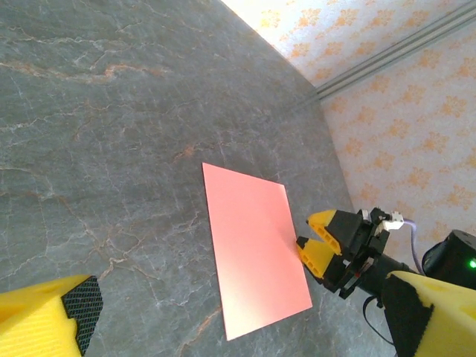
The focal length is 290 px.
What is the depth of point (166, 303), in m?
0.25
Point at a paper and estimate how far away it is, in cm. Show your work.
Location: (262, 279)
Endpoints: (248, 175), (269, 323)
Apparent size = sqrt((269 - 248)**2 + (323 - 175)**2) = 149 px
Actual size ~ 19.0 cm
Depth = focal length * actual size / apparent size = 290 * 19.0 / 149 = 37.0 cm
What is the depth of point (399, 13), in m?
0.68
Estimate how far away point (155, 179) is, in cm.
28.3
